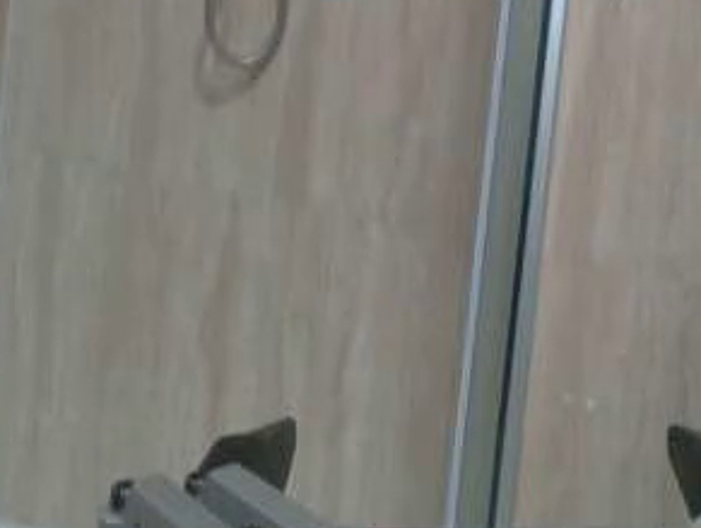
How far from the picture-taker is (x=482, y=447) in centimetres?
79.7

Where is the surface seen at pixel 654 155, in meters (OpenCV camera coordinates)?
(0.451, -0.121, 1.119)

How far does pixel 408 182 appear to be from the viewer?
1191 millimetres

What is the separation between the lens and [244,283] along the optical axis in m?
1.243

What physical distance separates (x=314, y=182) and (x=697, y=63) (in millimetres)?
589

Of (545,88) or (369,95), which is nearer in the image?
(545,88)

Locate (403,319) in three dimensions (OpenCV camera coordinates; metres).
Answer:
(0.084, 0.060, 1.201)

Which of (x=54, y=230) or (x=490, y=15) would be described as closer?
(x=490, y=15)

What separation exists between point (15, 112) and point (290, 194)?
44.9 cm

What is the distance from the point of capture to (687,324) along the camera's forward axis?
3.669 ft

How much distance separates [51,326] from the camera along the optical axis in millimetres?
1301

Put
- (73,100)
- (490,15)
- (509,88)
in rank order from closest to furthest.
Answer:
(509,88), (490,15), (73,100)

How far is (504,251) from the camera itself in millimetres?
794

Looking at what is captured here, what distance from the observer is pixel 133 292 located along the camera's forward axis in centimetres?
127.5

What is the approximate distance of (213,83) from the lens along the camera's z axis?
1.239 meters

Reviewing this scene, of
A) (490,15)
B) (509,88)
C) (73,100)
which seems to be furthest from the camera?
(73,100)

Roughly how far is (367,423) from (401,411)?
0.053 m

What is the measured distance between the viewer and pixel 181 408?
1.269 m

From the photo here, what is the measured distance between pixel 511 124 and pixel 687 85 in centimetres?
48.7

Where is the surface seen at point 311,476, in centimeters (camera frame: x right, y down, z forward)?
(-5.3, 23.8, 123.5)

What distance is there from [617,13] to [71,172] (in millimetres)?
862

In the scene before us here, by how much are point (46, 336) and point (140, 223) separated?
0.657 ft
